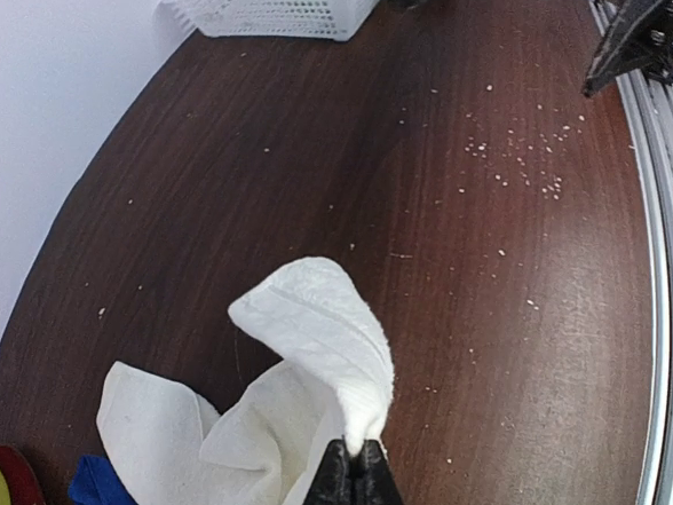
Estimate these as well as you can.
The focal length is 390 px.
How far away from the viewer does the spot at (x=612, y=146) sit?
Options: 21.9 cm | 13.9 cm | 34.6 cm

34.6 cm

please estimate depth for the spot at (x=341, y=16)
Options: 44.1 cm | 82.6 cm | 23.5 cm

44.1 cm

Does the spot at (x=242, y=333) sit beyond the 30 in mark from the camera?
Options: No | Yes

No

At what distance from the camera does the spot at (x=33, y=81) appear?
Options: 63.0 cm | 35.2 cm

35.2 cm

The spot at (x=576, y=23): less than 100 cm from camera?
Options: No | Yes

Yes

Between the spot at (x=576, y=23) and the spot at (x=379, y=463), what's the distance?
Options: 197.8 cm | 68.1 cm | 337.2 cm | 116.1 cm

68.1 cm

